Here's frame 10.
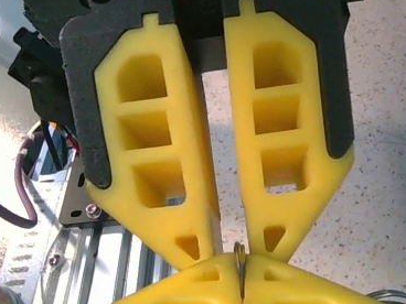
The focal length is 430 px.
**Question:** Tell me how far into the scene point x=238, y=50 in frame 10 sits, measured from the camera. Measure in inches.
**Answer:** 3.7 in.

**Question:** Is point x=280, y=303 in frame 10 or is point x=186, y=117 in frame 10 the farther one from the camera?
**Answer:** Point x=186, y=117 in frame 10.

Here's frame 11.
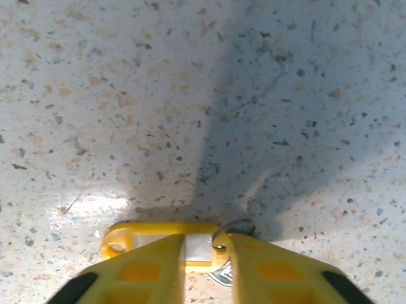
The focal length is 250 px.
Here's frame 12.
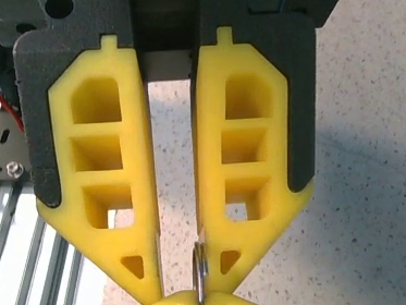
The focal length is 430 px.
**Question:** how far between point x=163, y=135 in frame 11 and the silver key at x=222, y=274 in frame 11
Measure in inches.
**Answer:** 2.5 in.

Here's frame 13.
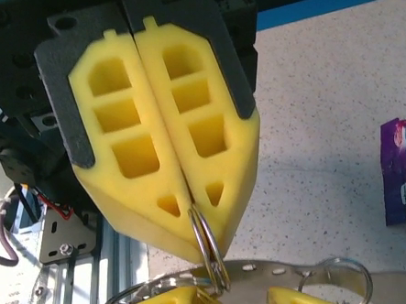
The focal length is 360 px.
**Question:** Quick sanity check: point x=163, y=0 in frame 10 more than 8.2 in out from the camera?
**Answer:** No.

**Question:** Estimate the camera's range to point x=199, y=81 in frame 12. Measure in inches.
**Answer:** 3.9 in.

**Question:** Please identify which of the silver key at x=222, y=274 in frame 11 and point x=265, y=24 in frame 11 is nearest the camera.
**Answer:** Point x=265, y=24 in frame 11.

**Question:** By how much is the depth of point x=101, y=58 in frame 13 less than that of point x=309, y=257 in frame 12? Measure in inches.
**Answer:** 8.8 in.

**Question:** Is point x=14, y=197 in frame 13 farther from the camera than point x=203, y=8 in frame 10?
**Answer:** Yes.

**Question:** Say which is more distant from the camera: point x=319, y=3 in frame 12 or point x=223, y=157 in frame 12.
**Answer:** Point x=319, y=3 in frame 12.

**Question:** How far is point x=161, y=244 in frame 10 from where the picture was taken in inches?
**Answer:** 3.8 in.

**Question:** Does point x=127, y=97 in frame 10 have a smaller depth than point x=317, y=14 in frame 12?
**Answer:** Yes.

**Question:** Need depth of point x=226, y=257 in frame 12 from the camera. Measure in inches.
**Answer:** 4.0 in.

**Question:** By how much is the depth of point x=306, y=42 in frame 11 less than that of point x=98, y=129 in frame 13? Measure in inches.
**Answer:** 0.9 in.

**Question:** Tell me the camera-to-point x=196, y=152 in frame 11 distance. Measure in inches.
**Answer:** 3.2 in.

